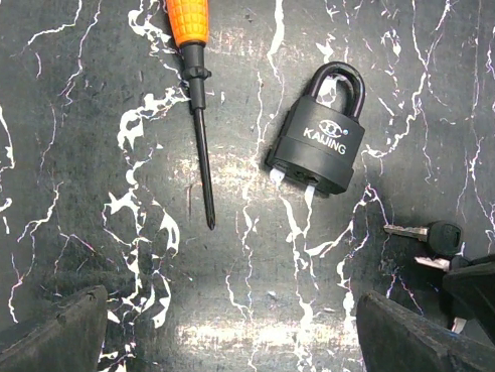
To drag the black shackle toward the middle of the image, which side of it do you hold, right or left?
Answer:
left
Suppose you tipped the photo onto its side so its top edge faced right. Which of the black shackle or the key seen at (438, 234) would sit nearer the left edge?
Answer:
the key
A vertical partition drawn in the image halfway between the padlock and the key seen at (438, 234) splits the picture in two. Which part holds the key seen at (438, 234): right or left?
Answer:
right
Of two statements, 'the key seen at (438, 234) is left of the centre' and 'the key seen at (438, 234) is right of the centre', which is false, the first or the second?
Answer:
the first
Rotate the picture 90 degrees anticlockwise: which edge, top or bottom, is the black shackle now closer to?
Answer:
top
